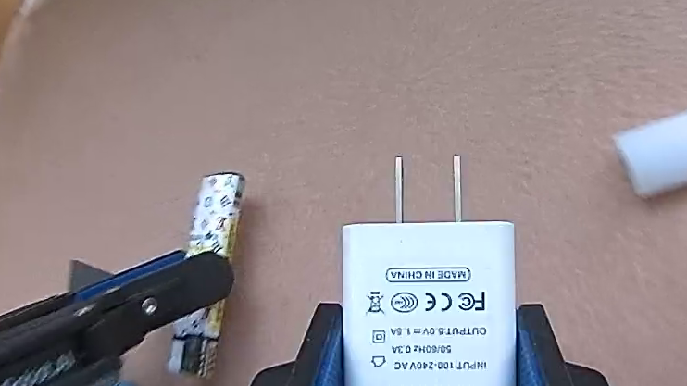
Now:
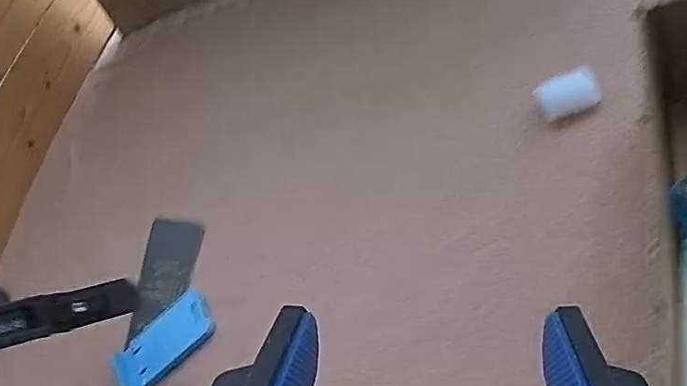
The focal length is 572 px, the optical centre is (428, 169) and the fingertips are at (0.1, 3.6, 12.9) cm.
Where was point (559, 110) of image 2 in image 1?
[658, 181]
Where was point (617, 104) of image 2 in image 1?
out of view
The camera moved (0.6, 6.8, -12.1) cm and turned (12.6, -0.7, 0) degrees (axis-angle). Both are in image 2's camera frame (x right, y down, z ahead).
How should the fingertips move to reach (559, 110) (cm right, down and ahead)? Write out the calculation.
Match in image 1: (658, 181)
Lens distortion: small
Without the rotation = (658, 181) rotated by (-12.6, 0.7, 0) degrees = (673, 310)
Disparity in y = 310 - 110 = 200 px
Pixels from centre = 310 - 169 = 141 px
Depth = (focal length * move down - pixels from centre * move ahead) / disparity = (572 * 6.8 - 141 * (-12.1)) / 200 = (3889.6 - (-1706.1)) / 200 = 5595.7 / 200 = 28.0 cm
Right of the camera ≈ 6.6 cm
Down from the camera ≈ -3.0 cm
Offset = (right, down, depth) - fingertips = (6.6, -3.0, 28.0) - (0.1, 3.6, 12.9) = (6.5, -6.6, 15.1) cm
Between the fingers? no
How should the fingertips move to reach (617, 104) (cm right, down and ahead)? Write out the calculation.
Match in image 1: out of view, so can't triangulate
Estimated depth ≈ 27.0 cm
Right of the camera ≈ 9.3 cm
Down from the camera ≈ -3.2 cm
Offset = (right, down, depth) - fingertips = (9.3, -3.2, 27.0) - (0.1, 3.6, 12.9) = (9.2, -6.8, 14.1) cm
Between the fingers? no
